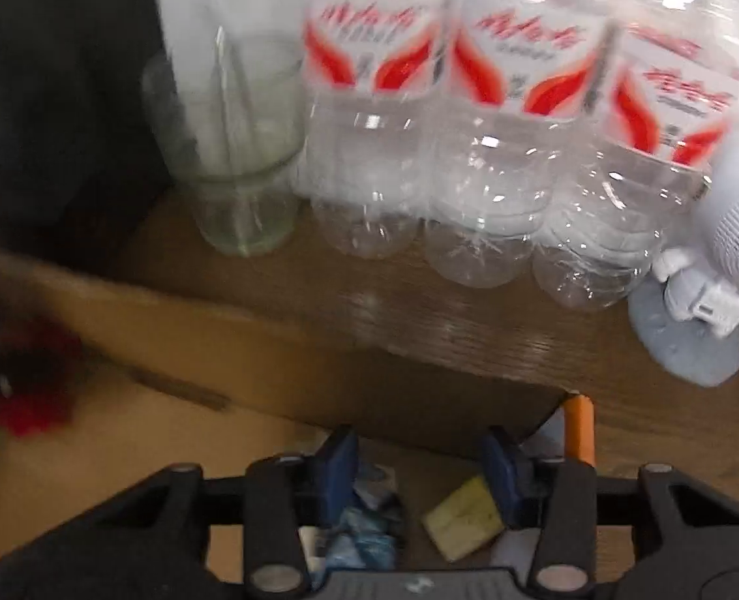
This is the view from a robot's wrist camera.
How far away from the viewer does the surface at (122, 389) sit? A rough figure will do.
I'd estimate 22 centimeters.
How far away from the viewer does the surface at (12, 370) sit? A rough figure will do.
I'd estimate 22 centimeters.
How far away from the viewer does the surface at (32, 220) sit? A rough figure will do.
I'd estimate 21 centimeters.
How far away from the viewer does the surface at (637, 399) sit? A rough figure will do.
I'd estimate 22 centimeters.
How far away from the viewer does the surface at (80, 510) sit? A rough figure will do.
I'd estimate 18 centimeters.
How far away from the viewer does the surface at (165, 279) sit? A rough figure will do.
I'd estimate 27 centimeters.
